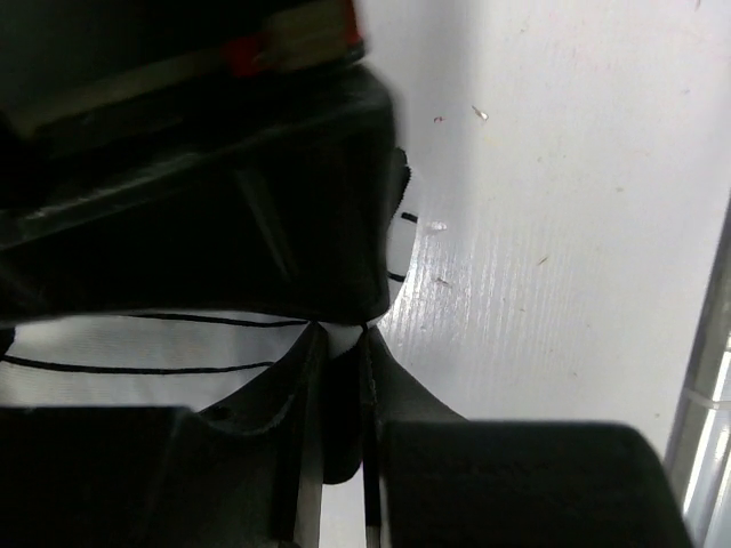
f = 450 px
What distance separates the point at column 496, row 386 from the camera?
174 millimetres
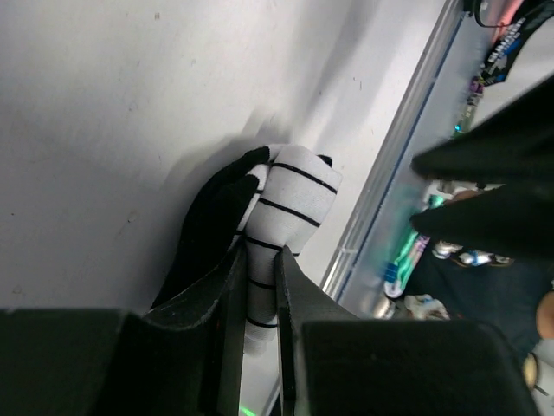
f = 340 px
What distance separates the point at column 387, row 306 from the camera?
745 millimetres
